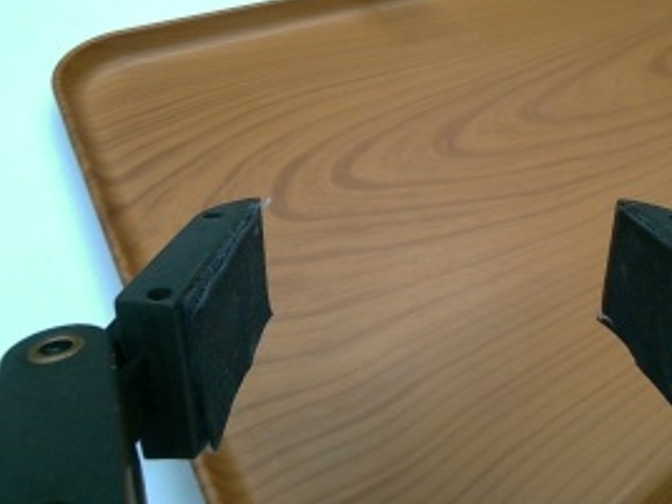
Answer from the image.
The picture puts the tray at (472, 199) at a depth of 20.1cm.
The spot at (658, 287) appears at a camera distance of 8.3cm.
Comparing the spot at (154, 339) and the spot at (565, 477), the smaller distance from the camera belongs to the spot at (154, 339).
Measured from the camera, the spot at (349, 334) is 16.6cm away.
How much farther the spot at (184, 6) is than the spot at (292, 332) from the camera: 12.5cm.
